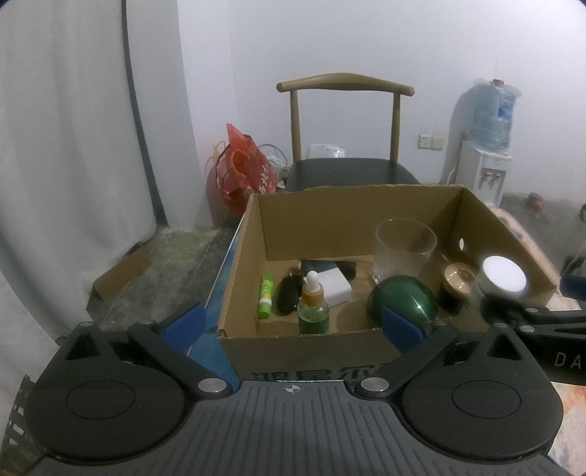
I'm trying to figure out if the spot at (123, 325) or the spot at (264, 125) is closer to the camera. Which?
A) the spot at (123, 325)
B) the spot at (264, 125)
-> A) the spot at (123, 325)
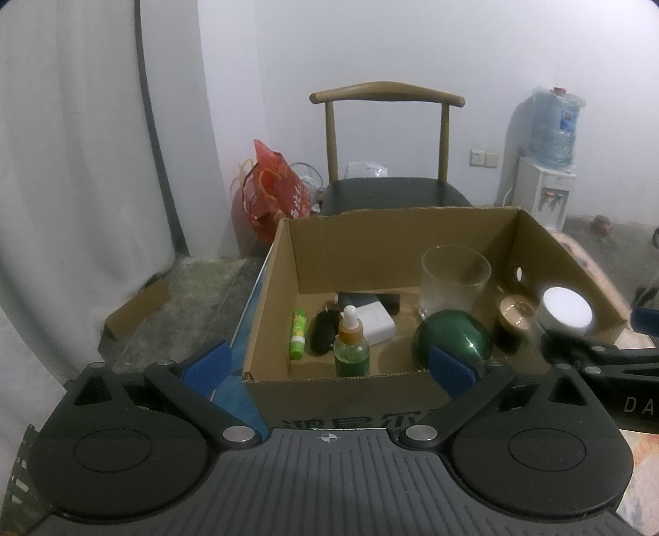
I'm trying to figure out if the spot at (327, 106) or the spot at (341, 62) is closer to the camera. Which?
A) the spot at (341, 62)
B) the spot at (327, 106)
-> B) the spot at (327, 106)
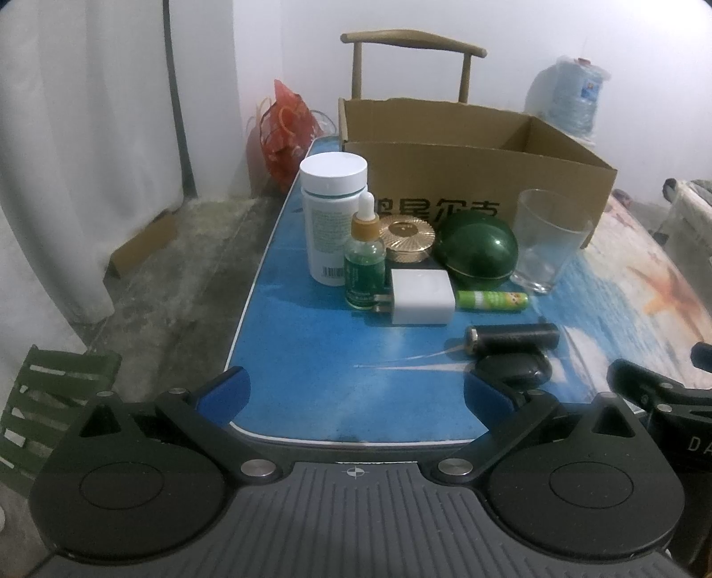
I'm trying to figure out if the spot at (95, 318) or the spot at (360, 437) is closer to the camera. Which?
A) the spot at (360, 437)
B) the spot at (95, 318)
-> A) the spot at (360, 437)
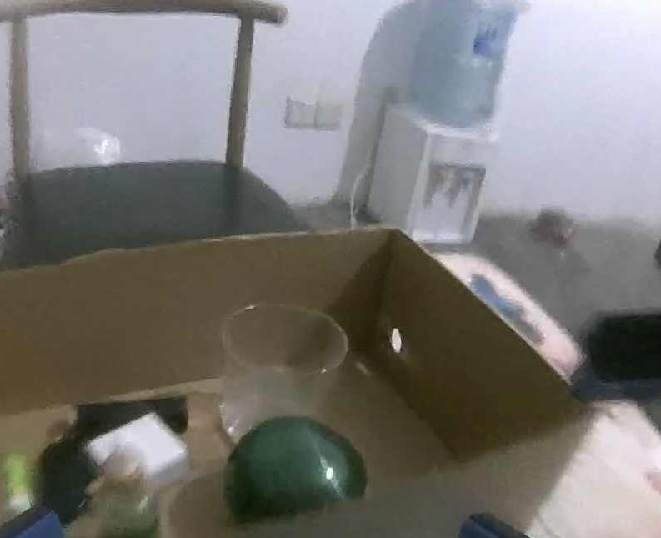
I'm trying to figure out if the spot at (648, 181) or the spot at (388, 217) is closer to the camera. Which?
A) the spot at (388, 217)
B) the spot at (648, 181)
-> A) the spot at (388, 217)
